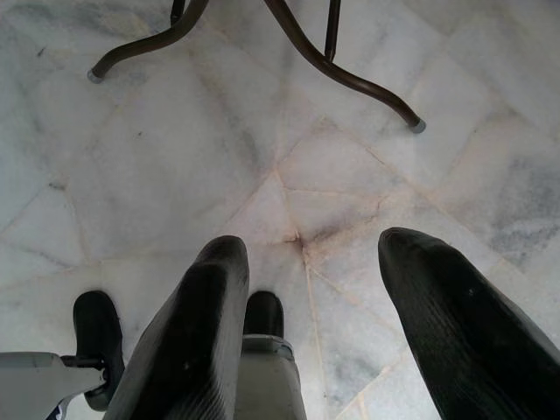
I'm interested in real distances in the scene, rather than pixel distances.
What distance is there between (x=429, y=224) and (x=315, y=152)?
0.836ft

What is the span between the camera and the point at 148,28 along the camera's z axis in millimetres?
714

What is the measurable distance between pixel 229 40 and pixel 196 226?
38.0 centimetres

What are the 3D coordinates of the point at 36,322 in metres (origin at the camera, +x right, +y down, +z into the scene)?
(-0.433, 0.206, 0.626)

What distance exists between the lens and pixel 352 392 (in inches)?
23.94

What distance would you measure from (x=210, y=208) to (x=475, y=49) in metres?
0.633

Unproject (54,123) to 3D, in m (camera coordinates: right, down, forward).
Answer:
(-0.437, -0.162, 0.682)

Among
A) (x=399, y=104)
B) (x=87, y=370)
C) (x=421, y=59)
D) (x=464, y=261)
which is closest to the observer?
(x=464, y=261)

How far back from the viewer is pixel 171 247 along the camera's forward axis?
64.6 cm

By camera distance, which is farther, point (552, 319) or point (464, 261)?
point (552, 319)

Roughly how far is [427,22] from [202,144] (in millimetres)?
531

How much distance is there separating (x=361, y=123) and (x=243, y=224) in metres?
0.302

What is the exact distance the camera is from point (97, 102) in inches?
27.12

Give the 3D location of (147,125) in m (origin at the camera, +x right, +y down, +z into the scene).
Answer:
(-0.255, -0.158, 0.681)

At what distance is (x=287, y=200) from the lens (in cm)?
66.0

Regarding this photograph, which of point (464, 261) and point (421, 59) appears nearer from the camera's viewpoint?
point (464, 261)

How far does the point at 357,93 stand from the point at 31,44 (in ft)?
2.191

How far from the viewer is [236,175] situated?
2.188 ft

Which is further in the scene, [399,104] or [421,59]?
[421,59]

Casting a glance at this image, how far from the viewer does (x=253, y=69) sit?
699mm

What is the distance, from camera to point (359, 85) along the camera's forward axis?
0.569m

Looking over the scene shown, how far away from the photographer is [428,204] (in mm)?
669

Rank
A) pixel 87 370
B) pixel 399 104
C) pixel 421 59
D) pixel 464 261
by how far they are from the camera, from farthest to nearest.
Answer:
pixel 421 59 → pixel 399 104 → pixel 87 370 → pixel 464 261
